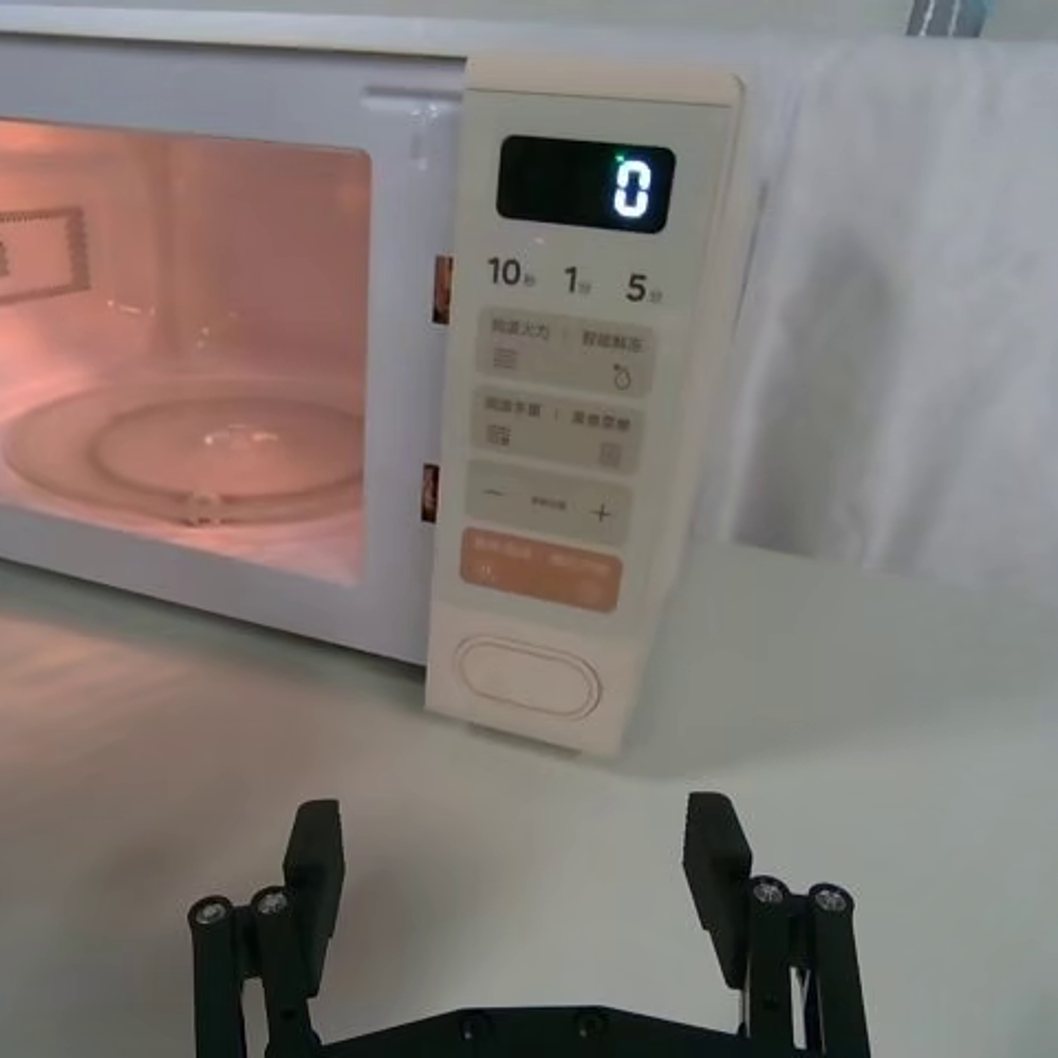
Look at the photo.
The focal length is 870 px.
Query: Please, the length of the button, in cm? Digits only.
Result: 6
